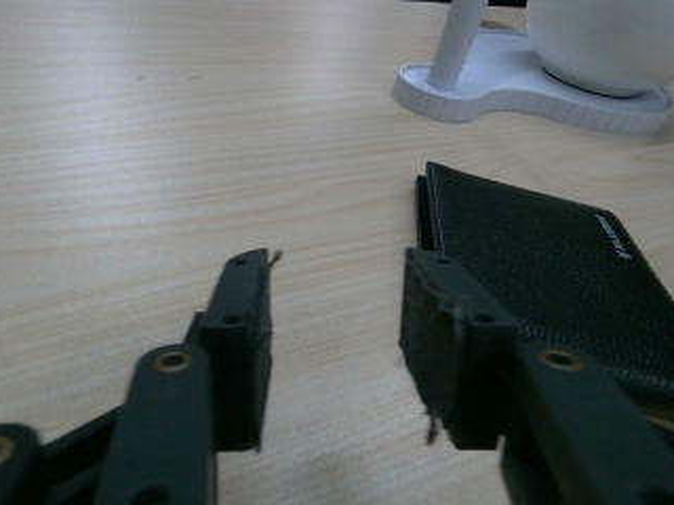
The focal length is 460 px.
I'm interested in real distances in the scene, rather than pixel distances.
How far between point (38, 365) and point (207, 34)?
28.8 cm

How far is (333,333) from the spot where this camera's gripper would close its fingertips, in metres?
0.043

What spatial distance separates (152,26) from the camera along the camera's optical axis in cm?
32.5

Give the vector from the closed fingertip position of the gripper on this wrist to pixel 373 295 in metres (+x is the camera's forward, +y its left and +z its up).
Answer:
(0.056, -0.013, -0.008)

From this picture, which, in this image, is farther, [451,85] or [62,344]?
[451,85]

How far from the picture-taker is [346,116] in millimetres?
277

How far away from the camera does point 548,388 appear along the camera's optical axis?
6.3cm

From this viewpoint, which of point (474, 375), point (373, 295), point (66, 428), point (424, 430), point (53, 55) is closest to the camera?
point (474, 375)

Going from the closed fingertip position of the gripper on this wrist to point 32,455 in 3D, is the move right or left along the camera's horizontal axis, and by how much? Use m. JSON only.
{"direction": "left", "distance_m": 0.036}

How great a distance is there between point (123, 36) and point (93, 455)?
317mm

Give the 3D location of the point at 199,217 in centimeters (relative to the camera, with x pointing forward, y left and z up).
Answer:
(17.9, 5.5, 1.4)

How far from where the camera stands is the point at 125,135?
0.694 feet

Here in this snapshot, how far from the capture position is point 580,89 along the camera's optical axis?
351mm

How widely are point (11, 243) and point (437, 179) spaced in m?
0.171

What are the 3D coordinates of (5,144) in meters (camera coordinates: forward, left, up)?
(0.187, 0.144, 0.047)

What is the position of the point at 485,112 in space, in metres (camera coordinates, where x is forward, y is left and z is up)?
(0.323, -0.102, 0.097)

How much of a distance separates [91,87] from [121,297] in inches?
6.23

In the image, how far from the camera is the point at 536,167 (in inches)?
10.91

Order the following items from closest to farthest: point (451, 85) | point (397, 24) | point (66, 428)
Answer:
point (66, 428)
point (451, 85)
point (397, 24)

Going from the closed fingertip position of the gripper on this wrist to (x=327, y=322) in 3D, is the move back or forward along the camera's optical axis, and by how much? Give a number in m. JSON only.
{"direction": "forward", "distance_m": 0.041}

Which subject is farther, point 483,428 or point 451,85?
point 451,85

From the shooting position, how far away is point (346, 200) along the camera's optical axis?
211 millimetres

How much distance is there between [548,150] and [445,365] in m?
0.260

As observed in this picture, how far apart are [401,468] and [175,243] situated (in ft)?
0.353

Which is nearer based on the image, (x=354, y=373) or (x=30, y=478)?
(x=30, y=478)

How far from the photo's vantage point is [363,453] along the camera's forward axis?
4.89 inches

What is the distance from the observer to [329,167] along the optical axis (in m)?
0.230
